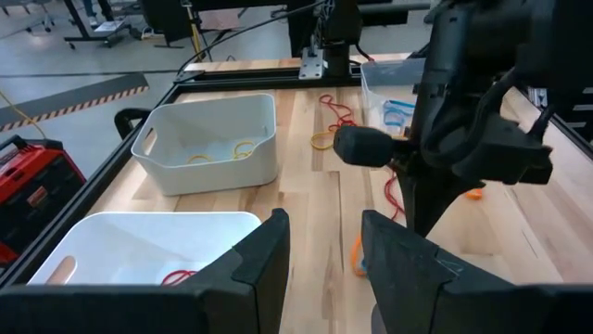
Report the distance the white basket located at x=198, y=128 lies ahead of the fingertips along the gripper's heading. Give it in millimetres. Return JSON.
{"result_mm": 408}

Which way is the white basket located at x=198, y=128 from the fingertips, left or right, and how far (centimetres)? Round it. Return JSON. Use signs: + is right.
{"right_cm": -18}

